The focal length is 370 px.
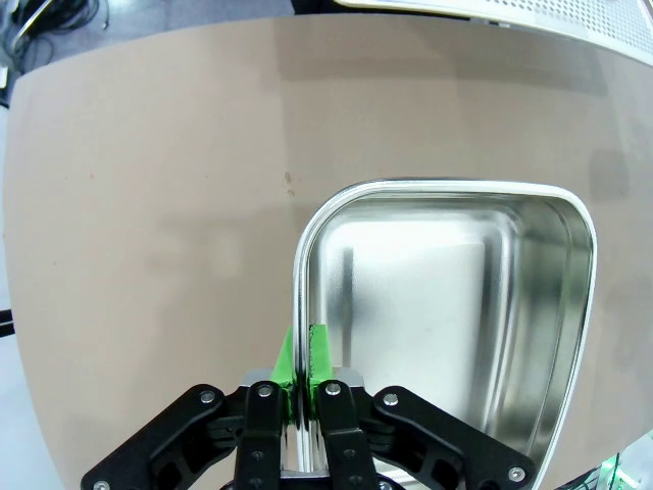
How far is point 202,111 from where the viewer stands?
31.3 cm

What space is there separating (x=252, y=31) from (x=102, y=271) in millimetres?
273

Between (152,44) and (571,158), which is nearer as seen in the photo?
(152,44)

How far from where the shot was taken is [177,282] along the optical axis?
314 millimetres

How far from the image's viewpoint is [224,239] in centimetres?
31.7

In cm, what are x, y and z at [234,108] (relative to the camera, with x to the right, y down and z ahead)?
(-8.5, -12.9, 31.6)

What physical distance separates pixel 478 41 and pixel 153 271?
40.6 centimetres

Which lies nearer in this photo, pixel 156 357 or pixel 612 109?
pixel 156 357

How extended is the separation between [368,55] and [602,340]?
16.68 inches

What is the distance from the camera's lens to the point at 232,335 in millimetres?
319

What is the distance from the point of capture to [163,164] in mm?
311

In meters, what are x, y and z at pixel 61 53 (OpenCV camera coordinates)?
(-1.122, -0.832, 1.120)

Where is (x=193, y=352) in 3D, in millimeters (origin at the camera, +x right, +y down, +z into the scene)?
(-122, 94, 316)

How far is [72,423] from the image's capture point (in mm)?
301

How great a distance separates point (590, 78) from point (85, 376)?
67.9cm

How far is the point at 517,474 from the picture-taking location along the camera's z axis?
0.230ft

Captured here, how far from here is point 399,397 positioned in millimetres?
103

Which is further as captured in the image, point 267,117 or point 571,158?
point 571,158

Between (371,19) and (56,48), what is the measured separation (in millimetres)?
1575

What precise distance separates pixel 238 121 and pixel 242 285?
0.15 m

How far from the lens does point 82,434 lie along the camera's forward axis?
30.2 cm
